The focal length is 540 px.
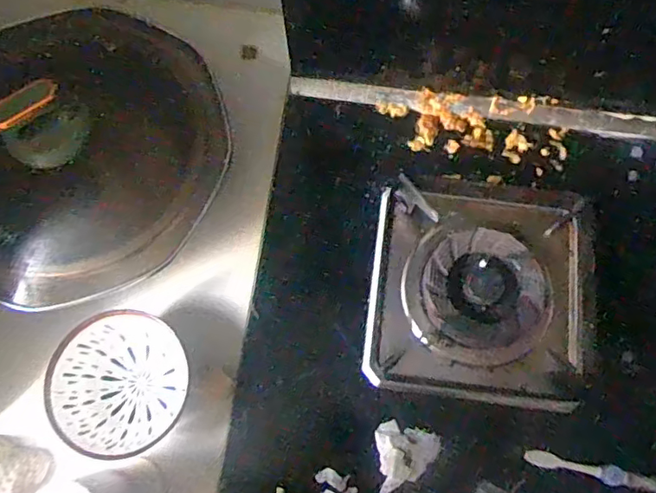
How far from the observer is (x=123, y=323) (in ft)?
1.726

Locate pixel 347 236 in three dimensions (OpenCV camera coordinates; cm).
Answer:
(2.1, -1.0, 59.6)

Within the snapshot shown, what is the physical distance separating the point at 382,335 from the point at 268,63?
362 mm

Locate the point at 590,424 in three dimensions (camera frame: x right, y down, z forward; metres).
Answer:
(0.254, 0.172, 0.518)

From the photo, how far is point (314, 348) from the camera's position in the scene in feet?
1.829

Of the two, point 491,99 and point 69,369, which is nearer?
point 69,369

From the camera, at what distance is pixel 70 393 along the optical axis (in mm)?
504

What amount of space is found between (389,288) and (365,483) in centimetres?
19.2

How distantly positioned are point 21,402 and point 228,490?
0.222 m

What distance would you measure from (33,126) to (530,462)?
1.741ft

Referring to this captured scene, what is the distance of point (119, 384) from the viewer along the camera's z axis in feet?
1.751

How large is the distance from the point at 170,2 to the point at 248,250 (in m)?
0.279

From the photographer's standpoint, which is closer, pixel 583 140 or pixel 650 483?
pixel 650 483

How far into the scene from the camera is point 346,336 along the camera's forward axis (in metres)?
0.560

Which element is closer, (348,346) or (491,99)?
(348,346)

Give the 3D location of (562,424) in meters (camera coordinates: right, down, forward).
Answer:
(0.227, 0.172, 0.521)

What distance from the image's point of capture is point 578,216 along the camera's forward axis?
59.4 centimetres

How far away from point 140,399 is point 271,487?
0.495 feet

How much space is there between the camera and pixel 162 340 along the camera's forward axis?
538 mm

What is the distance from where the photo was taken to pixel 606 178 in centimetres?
60.6

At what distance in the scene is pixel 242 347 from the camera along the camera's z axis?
552 millimetres
